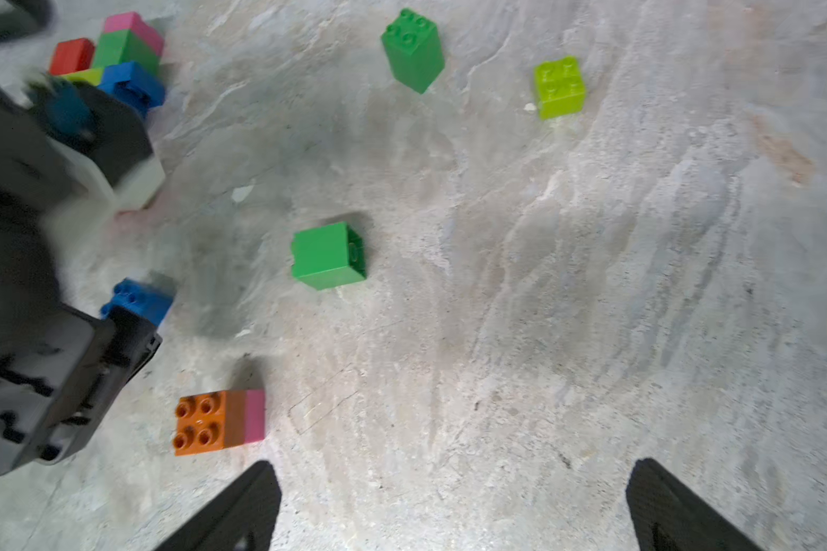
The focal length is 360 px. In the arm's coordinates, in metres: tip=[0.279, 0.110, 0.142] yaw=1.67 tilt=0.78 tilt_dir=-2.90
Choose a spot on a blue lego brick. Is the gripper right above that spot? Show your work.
Blue lego brick: pixel (126, 73)
Spot straight below the gripper: (478, 434)
Offset right in the image ~ -0.306 m
Offset up in the image ~ 0.276 m
Image right, in the arm's axes = (cos(yaw), sin(yaw)) = (cos(1.67), sin(1.67)) = (-0.099, 0.995)
Image up, in the arm's axes = (-sin(yaw), cos(yaw)) = (-0.995, -0.099)
Move = offset right * image right + offset up * image up = -0.306 * (-0.099, 0.995) + 0.276 * (-0.995, -0.099) = (-0.244, -0.332) m
Target = tip + move = (0.279, 0.110) + (-0.244, -0.332) = (0.035, -0.222) m
Distance to move = sqrt((-0.244)**2 + (-0.332)**2) = 0.412 m
Lined up (within 0.02 m)? 0.412 >= 0.02, so no
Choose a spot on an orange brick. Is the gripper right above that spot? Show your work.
Orange brick: pixel (211, 414)
Spot straight below the gripper: (478, 434)
Offset right in the image ~ -0.158 m
Offset up in the image ~ 0.011 m
Image right, in the arm's axes = (cos(yaw), sin(yaw)) = (cos(1.67), sin(1.67)) = (-0.099, 0.995)
Image up, in the arm's axes = (-sin(yaw), cos(yaw)) = (-0.995, -0.099)
Move = offset right * image right + offset up * image up = -0.158 * (-0.099, 0.995) + 0.011 * (-0.995, -0.099) = (0.005, -0.158) m
Target = tip + move = (0.279, 0.110) + (0.005, -0.158) = (0.284, -0.048) m
Distance to move = sqrt(0.005**2 + (-0.158)**2) = 0.158 m
Lined up (within 0.02 m)? 0.158 >= 0.02, so no
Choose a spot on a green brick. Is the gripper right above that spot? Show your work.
Green brick: pixel (409, 38)
Spot straight below the gripper: (478, 434)
Offset right in the image ~ -0.044 m
Offset up in the image ~ 0.264 m
Image right, in the arm's axes = (cos(yaw), sin(yaw)) = (cos(1.67), sin(1.67)) = (-0.099, 0.995)
Image up, in the arm's axes = (-sin(yaw), cos(yaw)) = (-0.995, -0.099)
Move = offset right * image right + offset up * image up = -0.044 * (-0.099, 0.995) + 0.264 * (-0.995, -0.099) = (-0.258, -0.070) m
Target = tip + move = (0.279, 0.110) + (-0.258, -0.070) = (0.021, 0.040) m
Distance to move = sqrt((-0.258)**2 + (-0.070)**2) = 0.267 m
Lined up (within 0.02 m)? 0.267 >= 0.02, so no
